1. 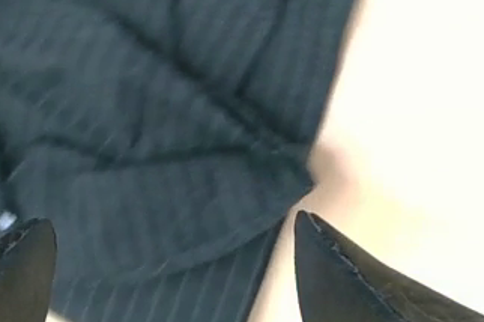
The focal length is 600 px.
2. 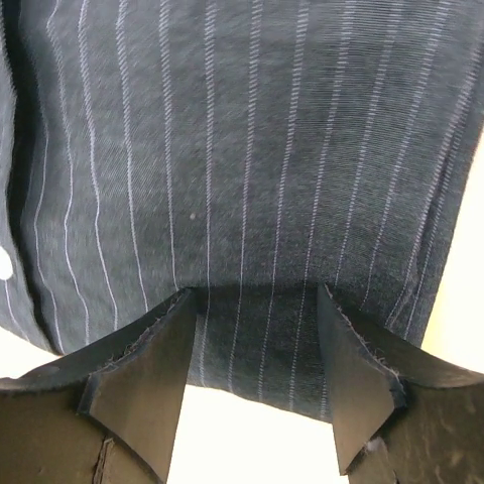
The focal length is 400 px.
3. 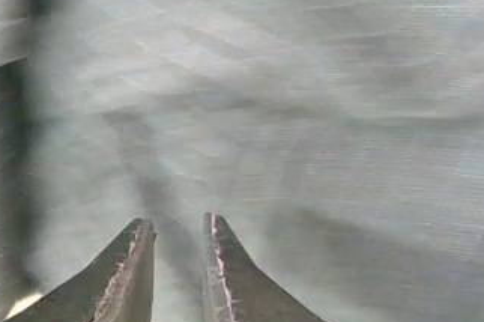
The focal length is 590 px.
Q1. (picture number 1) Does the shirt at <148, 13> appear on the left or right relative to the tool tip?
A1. left

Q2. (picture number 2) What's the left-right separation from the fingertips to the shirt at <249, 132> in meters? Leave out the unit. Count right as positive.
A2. -0.001

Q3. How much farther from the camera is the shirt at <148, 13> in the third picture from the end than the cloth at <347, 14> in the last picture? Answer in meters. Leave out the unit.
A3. 0.193

